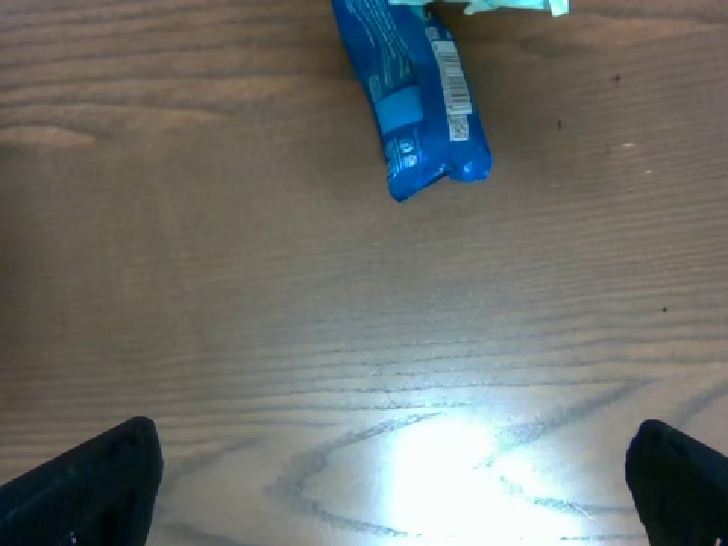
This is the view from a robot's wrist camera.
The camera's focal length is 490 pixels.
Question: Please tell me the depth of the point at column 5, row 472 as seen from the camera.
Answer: 30.2 centimetres.

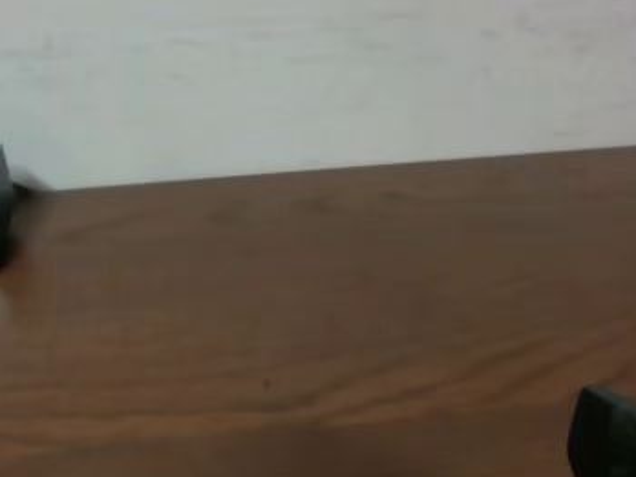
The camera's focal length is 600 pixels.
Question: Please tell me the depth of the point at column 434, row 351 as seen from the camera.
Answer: 38.4 centimetres.

